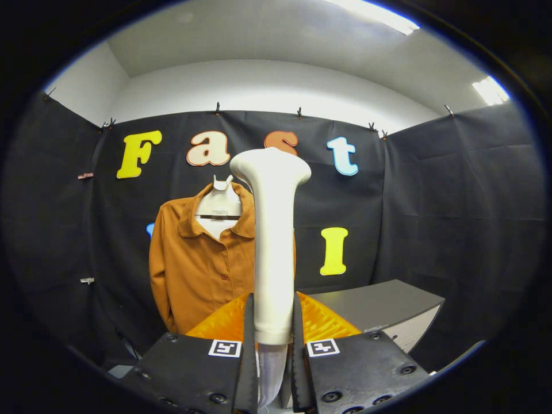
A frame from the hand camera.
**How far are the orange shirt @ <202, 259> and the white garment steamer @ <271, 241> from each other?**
43.0 centimeters

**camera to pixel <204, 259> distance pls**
48.1 centimeters

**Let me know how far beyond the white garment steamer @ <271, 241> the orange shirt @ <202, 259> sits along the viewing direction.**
35.3 centimeters

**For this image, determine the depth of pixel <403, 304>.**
43.8 centimeters

